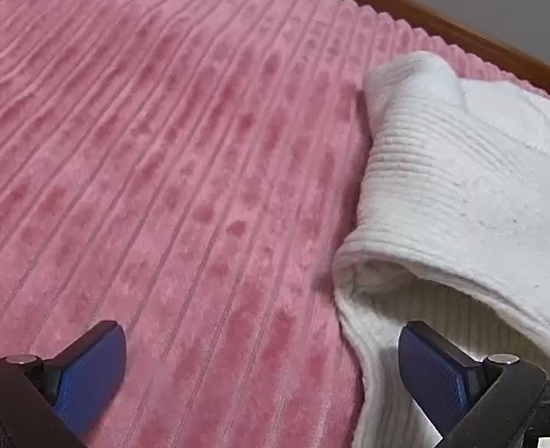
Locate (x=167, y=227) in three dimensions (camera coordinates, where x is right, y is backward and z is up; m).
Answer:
(-0.036, -0.193, -0.001)

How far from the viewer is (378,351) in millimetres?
170

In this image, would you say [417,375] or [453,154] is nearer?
[417,375]

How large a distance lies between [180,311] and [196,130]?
0.291ft

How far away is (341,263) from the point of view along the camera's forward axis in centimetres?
18.0

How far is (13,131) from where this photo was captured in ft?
0.67

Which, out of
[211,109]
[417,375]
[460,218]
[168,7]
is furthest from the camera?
[168,7]

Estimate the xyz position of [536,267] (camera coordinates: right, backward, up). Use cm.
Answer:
(8.6, -17.4, -1.5)

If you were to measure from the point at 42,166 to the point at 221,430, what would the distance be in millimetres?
114

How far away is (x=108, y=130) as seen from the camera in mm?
219

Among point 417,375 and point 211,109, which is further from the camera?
point 211,109

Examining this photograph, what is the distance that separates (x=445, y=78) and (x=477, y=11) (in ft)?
4.91

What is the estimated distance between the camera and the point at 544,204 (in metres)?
0.19

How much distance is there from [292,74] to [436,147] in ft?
0.35

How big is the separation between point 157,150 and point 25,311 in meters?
0.09

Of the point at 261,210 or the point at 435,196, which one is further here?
the point at 261,210

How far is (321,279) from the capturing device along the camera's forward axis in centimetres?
19.3

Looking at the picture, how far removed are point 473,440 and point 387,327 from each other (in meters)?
0.10

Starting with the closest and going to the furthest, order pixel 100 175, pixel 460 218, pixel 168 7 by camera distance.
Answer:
1. pixel 460 218
2. pixel 100 175
3. pixel 168 7

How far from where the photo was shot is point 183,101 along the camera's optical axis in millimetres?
242

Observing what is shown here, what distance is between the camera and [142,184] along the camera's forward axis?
204 millimetres

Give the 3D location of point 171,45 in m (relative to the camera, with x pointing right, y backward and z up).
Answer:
(-0.050, -0.266, 0.087)

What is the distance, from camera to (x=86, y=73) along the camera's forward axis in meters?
0.24
